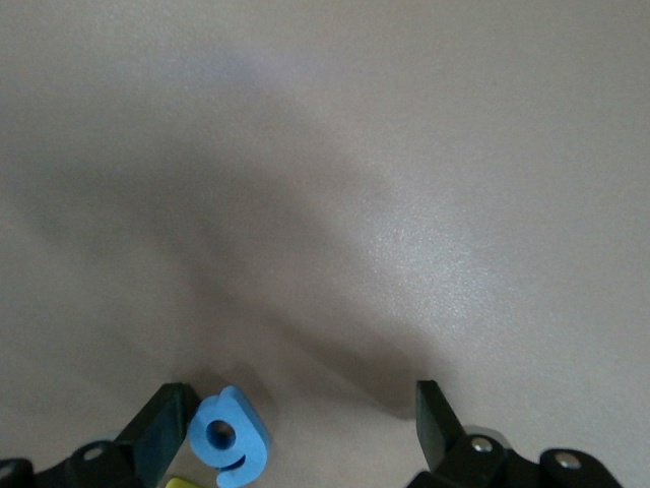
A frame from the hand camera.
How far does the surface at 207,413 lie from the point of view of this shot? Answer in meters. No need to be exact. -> approx. 0.14 m
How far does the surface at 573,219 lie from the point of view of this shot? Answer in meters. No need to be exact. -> approx. 0.15 m
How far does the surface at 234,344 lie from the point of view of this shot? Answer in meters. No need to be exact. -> approx. 0.14 m
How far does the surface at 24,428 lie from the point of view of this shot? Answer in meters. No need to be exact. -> approx. 0.14 m
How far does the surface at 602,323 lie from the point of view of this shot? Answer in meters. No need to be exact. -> approx. 0.15 m
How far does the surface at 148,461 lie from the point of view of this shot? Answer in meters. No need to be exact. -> approx. 0.12 m
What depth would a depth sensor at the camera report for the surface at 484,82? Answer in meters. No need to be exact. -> approx. 0.14 m
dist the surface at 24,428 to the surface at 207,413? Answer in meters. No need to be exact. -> approx. 0.07 m
